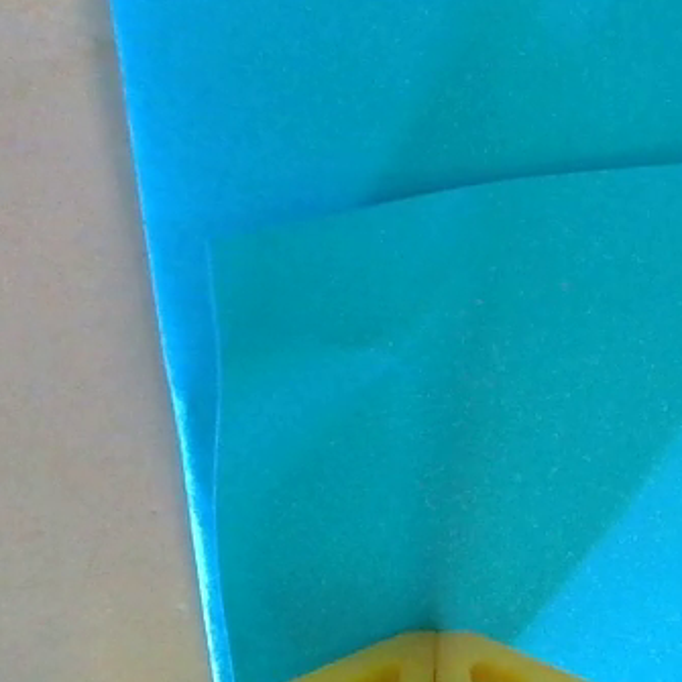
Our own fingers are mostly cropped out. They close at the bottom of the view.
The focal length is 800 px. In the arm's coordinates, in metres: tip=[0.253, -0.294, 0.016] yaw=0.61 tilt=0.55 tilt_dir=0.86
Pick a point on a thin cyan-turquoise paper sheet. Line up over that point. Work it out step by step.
Thin cyan-turquoise paper sheet: at (481, 151)
Going straight down, the gripper lands at: (428, 671)
Offset right in the image ≈ 0.006 m
Offset up in the image ≈ 0.059 m
Image right, in the arm's axes = (cos(yaw), sin(yaw)) = (cos(0.61), sin(0.61)) = (0.820, 0.573)
Image up, in the arm's axes = (-sin(yaw), cos(yaw)) = (-0.573, 0.820)
Move = offset right * image right + offset up * image up = 0.006 * (0.820, 0.573) + 0.059 * (-0.573, 0.820) = (-0.029, 0.052) m
New position = tip + move = (0.253, -0.294) + (-0.029, 0.052) = (0.224, -0.242) m
Length of the move = sqrt((-0.029)^2 + 0.052^2) = 0.060 m
Lined up already (within 0.02 m)? 0.060 >= 0.02, so no
